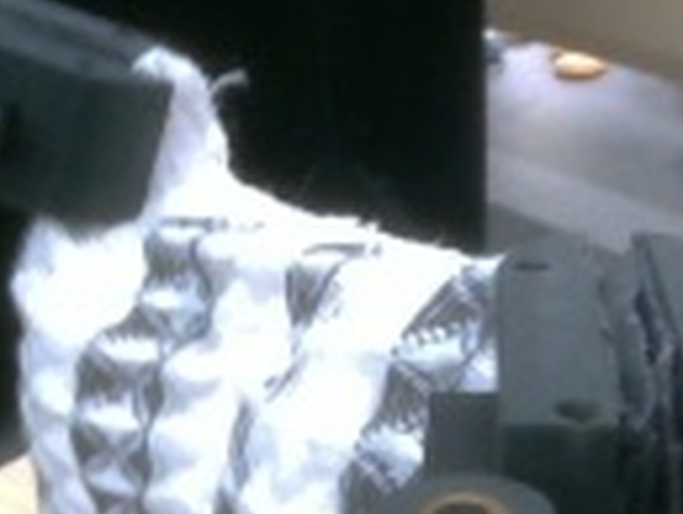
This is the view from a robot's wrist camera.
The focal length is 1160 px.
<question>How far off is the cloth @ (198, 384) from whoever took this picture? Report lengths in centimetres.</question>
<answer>15.0cm or so.</answer>
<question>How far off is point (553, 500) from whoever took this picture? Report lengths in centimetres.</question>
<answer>7.7cm or so.</answer>
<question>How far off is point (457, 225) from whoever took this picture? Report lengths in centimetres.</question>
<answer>162.3cm or so.</answer>
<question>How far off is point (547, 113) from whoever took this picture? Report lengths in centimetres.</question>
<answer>239.8cm or so.</answer>
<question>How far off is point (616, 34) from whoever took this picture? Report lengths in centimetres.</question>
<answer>179.7cm or so.</answer>
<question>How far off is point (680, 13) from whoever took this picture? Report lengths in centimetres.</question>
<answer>168.6cm or so.</answer>
